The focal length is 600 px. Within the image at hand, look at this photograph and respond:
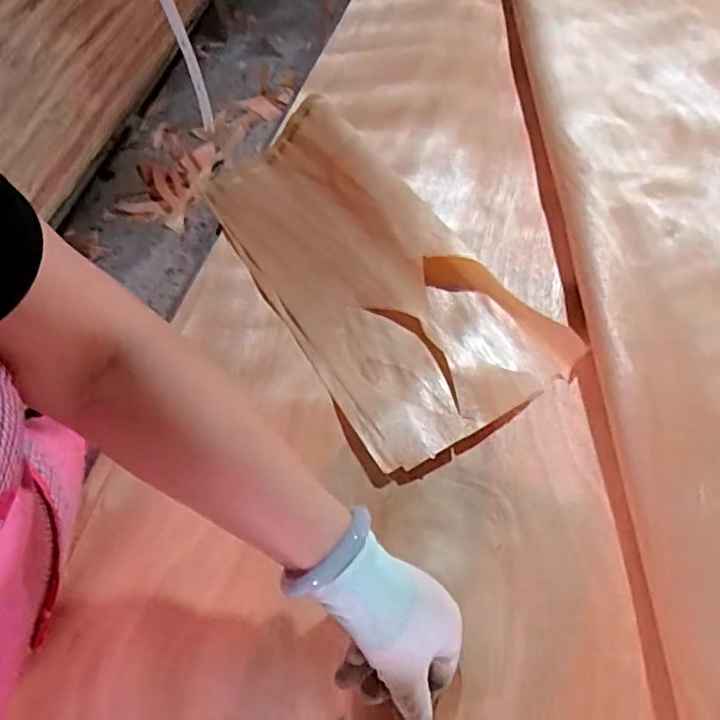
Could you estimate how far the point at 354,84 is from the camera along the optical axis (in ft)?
2.556

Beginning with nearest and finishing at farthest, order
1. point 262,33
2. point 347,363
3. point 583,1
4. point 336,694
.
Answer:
1. point 336,694
2. point 347,363
3. point 583,1
4. point 262,33

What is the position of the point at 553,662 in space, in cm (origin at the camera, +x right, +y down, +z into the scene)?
(14.2, 22.4, 45.1)

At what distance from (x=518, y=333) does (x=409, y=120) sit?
0.321m

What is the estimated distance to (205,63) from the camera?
6.950ft

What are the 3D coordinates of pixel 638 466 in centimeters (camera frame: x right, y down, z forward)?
(21.7, 8.4, 48.5)

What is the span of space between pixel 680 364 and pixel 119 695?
0.522 meters

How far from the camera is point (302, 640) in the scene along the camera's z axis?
46.4 cm

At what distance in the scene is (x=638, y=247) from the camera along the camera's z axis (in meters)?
0.595

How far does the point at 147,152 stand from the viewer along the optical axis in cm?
184.4

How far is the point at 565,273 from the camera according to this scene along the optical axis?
618 mm

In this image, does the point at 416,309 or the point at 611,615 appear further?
the point at 416,309

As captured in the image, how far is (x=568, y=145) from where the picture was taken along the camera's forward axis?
0.649 metres

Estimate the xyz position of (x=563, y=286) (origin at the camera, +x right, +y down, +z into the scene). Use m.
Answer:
(0.200, -0.072, 0.609)

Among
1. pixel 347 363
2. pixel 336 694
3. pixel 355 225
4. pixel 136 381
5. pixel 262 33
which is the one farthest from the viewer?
pixel 262 33

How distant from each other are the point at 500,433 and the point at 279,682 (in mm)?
269

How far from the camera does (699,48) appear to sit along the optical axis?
760 mm

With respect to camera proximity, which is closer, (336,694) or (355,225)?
(336,694)

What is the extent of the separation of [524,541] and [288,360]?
260 millimetres

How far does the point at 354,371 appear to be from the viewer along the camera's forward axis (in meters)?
0.558

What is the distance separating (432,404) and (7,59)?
1280 mm

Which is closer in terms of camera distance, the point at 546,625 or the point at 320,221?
the point at 546,625

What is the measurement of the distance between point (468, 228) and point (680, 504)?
1.072ft
